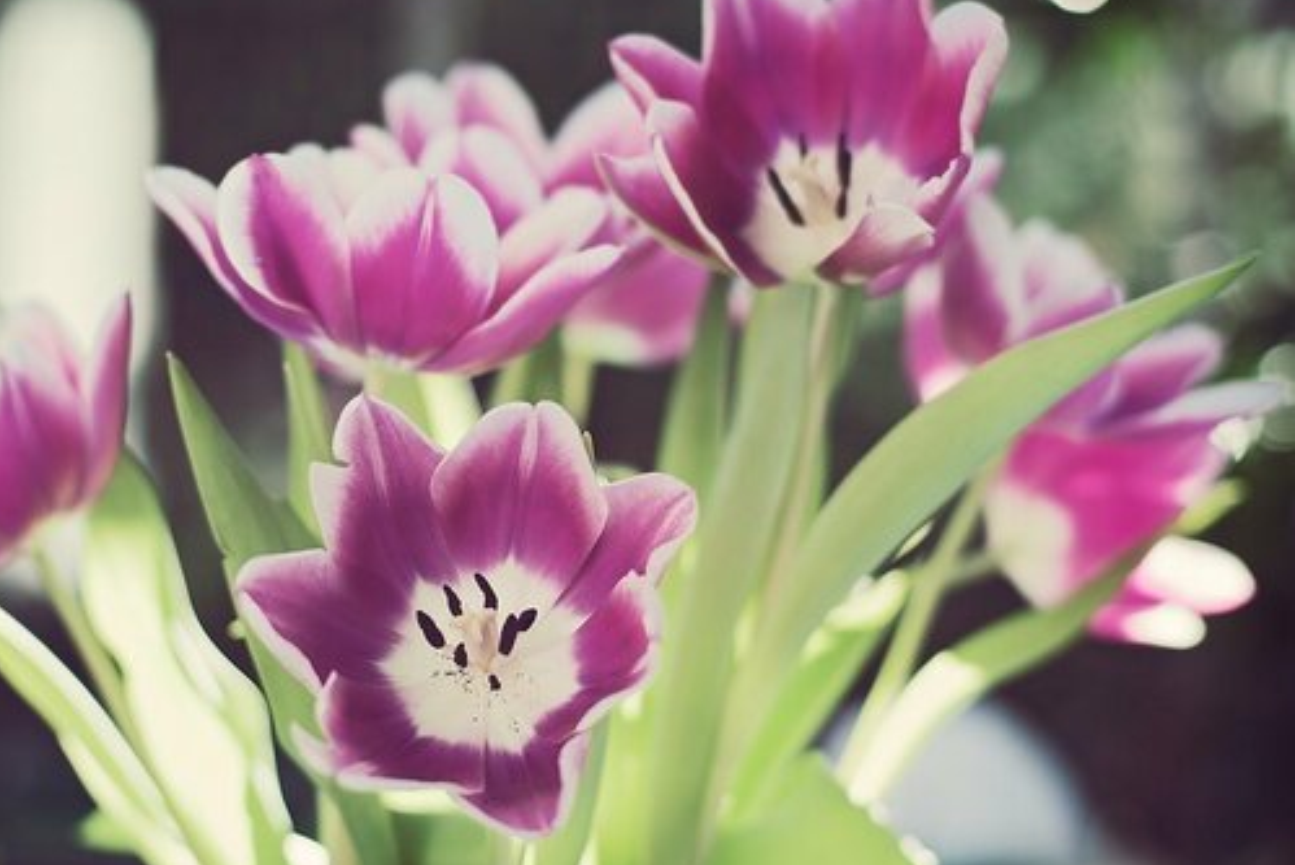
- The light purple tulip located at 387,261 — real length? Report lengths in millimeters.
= 86
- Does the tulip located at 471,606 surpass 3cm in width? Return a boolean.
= true
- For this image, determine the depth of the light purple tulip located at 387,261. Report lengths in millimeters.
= 609
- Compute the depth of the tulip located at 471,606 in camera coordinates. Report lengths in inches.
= 23.4
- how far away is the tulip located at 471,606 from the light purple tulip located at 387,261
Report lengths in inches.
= 2.7
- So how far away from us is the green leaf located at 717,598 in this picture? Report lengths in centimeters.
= 64.5
